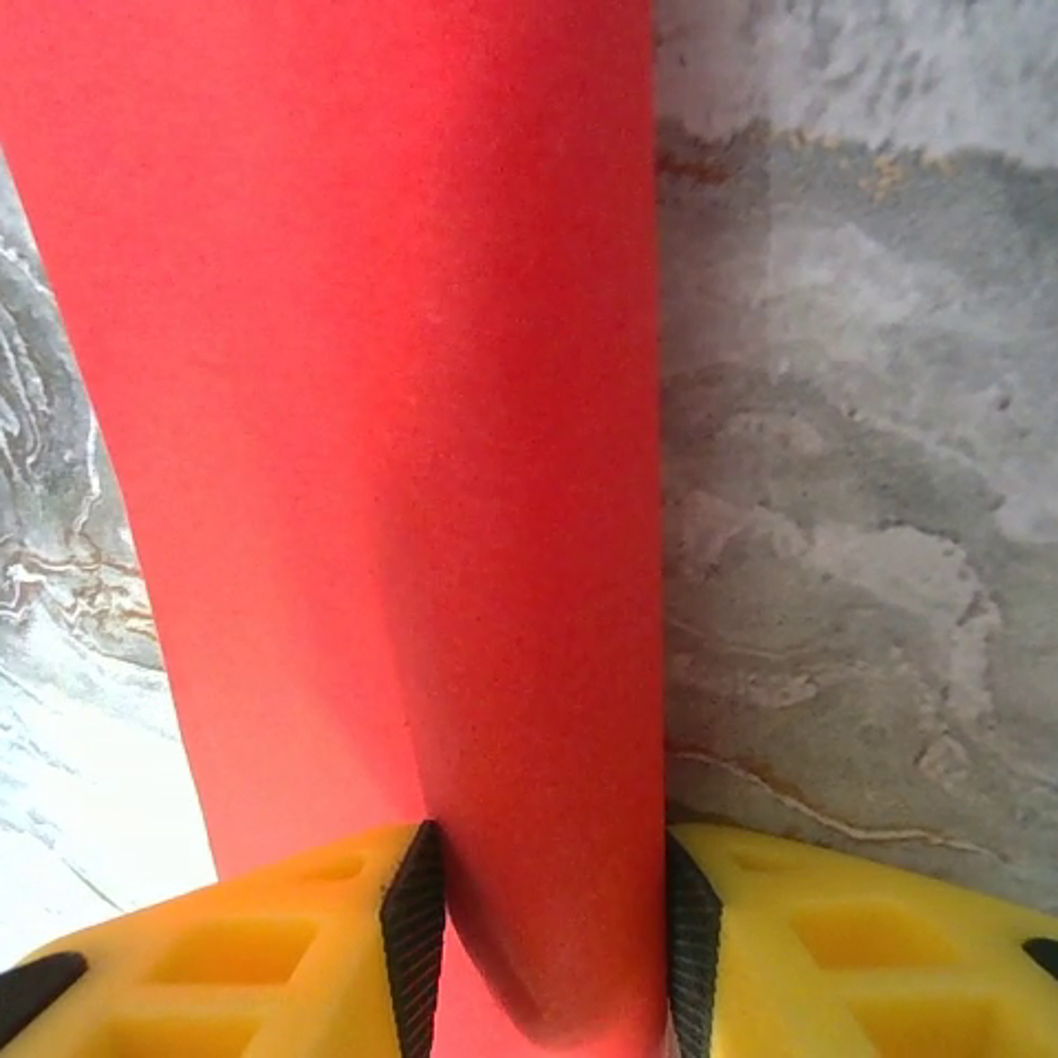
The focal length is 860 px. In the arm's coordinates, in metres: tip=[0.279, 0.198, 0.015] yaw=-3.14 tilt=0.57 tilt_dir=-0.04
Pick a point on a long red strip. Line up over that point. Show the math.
Long red strip: pixel (344, 232)
Spot straight below the gripper: (554, 855)
Offset right in the picture: about -0.019 m
Offset up in the picture: about 0.064 m
Picture right, in the arm's axes = (cos(yaw), sin(yaw)) = (cos(-3.14), sin(-3.14)) = (-1.000, -0.002)
Picture up, in the arm's axes = (-sin(yaw), cos(yaw)) = (0.002, -1.000)
Move = offset right * picture right + offset up * picture up = -0.019 * (-1.000, -0.002) + 0.064 * (0.002, -1.000) = (0.019, -0.064) m
Target = tip + move = (0.279, 0.198) + (0.019, -0.064) = (0.298, 0.134) m
Length of the move = sqrt(0.019^2 + (-0.064)^2) = 0.067 m
Lined up before moving (within 0.02 m)? 0.067 >= 0.02, so no
